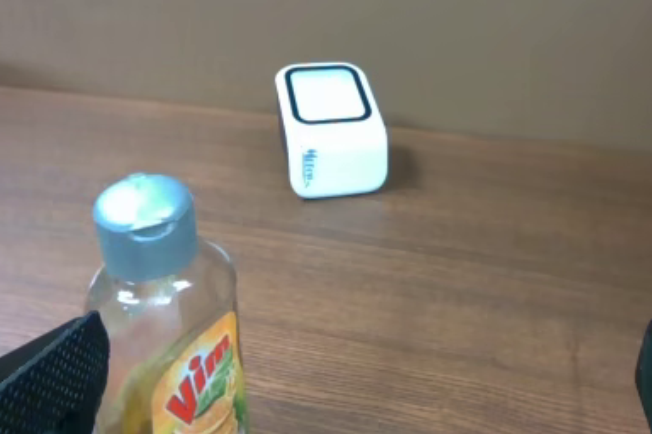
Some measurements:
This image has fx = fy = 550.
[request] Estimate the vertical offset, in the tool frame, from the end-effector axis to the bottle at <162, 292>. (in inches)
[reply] Down: 2.0 in.
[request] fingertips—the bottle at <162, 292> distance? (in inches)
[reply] Approx. 4.6 in.
